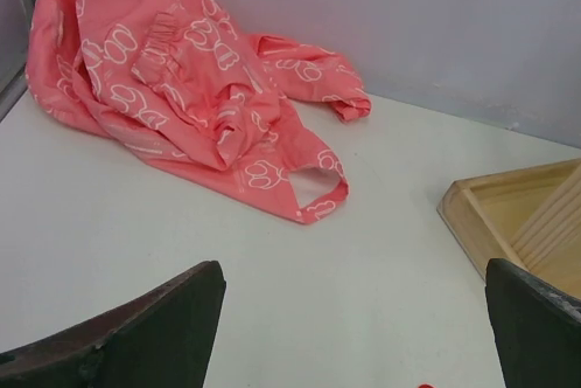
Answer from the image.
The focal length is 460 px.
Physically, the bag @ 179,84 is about 0.33 m in length.
